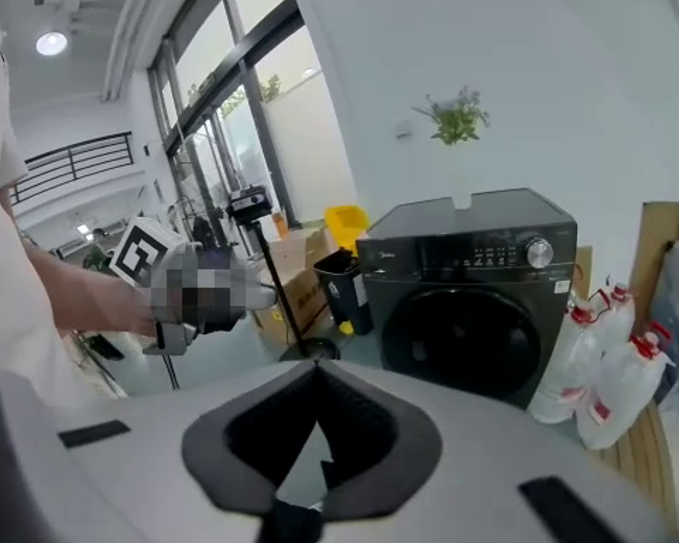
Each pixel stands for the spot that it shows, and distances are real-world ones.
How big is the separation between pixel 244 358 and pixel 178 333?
5.043 ft

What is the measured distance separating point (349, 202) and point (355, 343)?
43.21 inches

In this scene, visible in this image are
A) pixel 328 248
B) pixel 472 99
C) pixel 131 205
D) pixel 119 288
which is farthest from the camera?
pixel 131 205

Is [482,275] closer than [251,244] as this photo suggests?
Yes

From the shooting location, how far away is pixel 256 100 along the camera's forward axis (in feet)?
5.41

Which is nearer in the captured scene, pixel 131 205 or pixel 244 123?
pixel 244 123

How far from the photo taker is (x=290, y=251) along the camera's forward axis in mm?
1704

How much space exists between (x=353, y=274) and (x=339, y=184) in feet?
2.82

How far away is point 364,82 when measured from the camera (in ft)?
3.23

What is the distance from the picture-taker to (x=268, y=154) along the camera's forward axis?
1.89 m

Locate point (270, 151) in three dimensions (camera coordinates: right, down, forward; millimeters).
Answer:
(-672, -1197, 1876)

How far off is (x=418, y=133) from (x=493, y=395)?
4.051 feet

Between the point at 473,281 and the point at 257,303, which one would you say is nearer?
the point at 257,303

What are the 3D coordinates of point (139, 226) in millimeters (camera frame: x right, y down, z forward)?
(-206, -45, 164)

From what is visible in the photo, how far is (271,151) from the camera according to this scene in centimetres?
187.8

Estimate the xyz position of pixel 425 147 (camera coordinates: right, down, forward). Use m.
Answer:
(0.476, -0.659, 1.023)

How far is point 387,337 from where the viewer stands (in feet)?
2.51

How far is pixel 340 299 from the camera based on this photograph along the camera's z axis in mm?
1437

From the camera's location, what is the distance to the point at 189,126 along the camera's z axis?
2.27 metres

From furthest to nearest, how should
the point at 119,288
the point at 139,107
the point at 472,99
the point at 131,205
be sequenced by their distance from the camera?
the point at 131,205, the point at 139,107, the point at 472,99, the point at 119,288

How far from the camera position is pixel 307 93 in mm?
1449

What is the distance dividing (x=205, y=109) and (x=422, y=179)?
2772mm

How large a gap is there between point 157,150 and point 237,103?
98.69 inches
